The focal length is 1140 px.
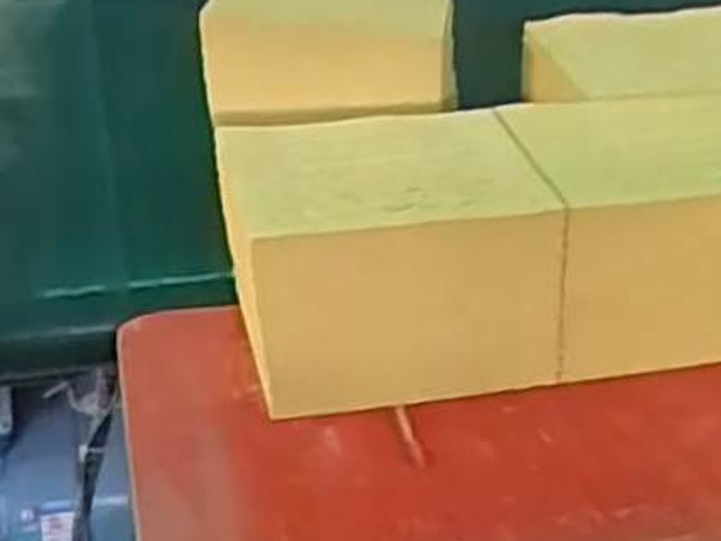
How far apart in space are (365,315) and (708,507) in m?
0.196

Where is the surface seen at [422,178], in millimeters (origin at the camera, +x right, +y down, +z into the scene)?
(33, -48, 602)

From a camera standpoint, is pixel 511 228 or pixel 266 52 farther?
pixel 266 52

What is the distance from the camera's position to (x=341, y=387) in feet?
2.014

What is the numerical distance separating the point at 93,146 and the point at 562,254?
40.5cm

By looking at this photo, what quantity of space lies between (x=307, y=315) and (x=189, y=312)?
12.1 cm

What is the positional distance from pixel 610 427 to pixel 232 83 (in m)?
0.339

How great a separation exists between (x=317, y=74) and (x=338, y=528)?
0.331m

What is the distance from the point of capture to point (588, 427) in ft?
2.010

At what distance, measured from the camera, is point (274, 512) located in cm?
55.5

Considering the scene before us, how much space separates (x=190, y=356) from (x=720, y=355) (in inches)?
11.97

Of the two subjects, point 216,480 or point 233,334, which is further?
point 233,334

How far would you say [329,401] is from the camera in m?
0.615

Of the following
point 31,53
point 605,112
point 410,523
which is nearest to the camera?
point 410,523

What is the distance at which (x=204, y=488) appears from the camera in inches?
22.55

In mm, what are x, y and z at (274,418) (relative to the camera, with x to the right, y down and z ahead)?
(-45, 78, 609)

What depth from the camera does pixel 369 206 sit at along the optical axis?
0.585 m

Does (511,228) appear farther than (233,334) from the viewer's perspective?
No

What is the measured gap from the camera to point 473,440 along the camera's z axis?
1.958 ft

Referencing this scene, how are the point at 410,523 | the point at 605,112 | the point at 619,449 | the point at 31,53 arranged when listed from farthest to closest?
1. the point at 31,53
2. the point at 605,112
3. the point at 619,449
4. the point at 410,523

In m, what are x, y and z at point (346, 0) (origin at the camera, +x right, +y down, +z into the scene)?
(-0.010, -0.195, 0.825)

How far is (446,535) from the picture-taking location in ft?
1.776

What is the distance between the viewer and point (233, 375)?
63.1 centimetres
